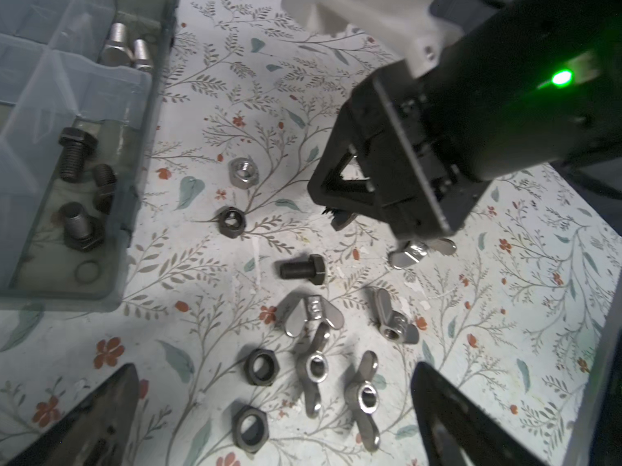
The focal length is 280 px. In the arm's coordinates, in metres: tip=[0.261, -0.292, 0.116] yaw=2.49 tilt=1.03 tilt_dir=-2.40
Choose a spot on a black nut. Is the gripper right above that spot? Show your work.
Black nut: at (259, 380)
Spot straight below the gripper: (226, 388)
Gap right in the image: about 0.018 m
Gap up in the image: about 0.004 m
Image right, in the arm's axes = (cos(yaw), sin(yaw)) = (cos(2.49), sin(2.49)) = (-0.795, 0.606)
Image up, in the arm's axes = (-sin(yaw), cos(yaw)) = (-0.606, -0.795)
Move = gap right * image right + gap up * image up = 0.018 * (-0.795, 0.606) + 0.004 * (-0.606, -0.795) = (-0.017, 0.008) m
Target = tip + move = (0.261, -0.292) + (-0.017, 0.008) = (0.244, -0.284) m
Length of the move = sqrt((-0.017)^2 + 0.008^2) = 0.019 m
Lined up (within 0.02 m)? 0.019 < 0.02, so yes
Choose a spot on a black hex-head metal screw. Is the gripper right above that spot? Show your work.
Black hex-head metal screw: at (77, 141)
Spot straight below the gripper: (226, 388)
Gap right in the image: about -0.124 m
Gap up in the image: about 0.143 m
Image right, in the arm's axes = (cos(yaw), sin(yaw)) = (cos(2.49), sin(2.49)) = (-0.795, 0.606)
Image up, in the arm's axes = (-sin(yaw), cos(yaw)) = (-0.606, -0.795)
Move = gap right * image right + gap up * image up = -0.124 * (-0.795, 0.606) + 0.143 * (-0.606, -0.795) = (0.012, -0.189) m
Target = tip + move = (0.261, -0.292) + (0.012, -0.189) = (0.273, -0.481) m
Length of the move = sqrt(0.012^2 + (-0.189)^2) = 0.189 m
Lined up (within 0.02 m)? 0.189 >= 0.02, so no
